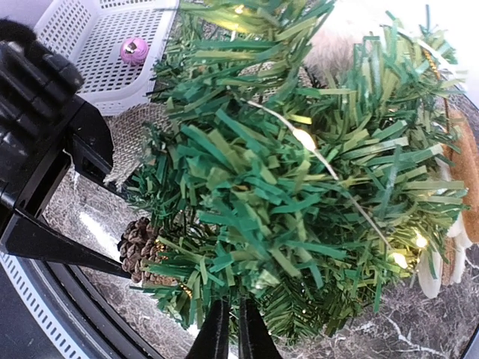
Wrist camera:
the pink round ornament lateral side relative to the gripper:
left
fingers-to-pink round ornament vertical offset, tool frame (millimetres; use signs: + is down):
-119
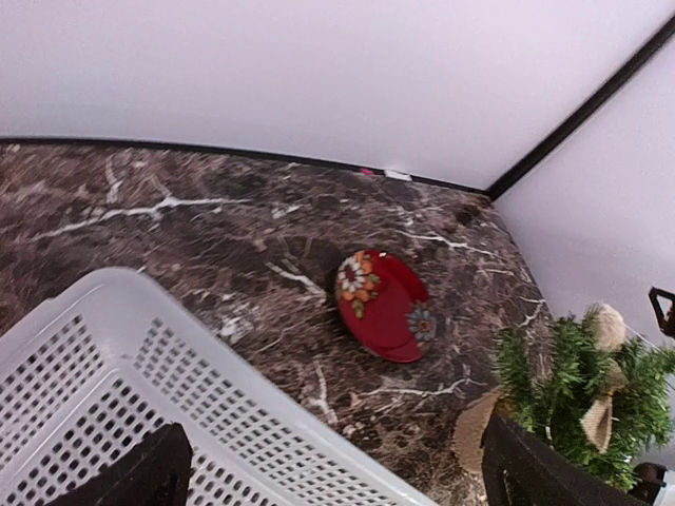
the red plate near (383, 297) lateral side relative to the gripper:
right
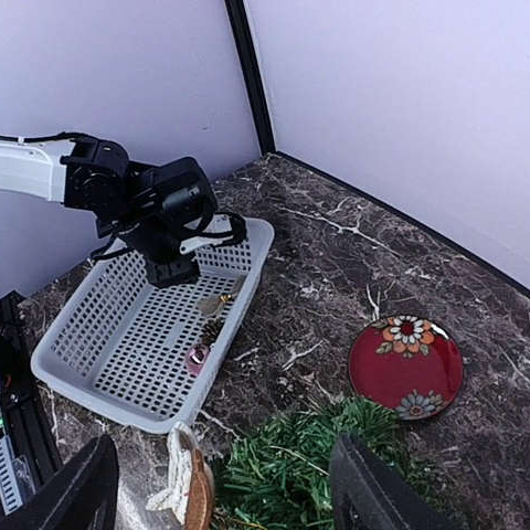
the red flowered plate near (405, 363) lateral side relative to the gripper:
right
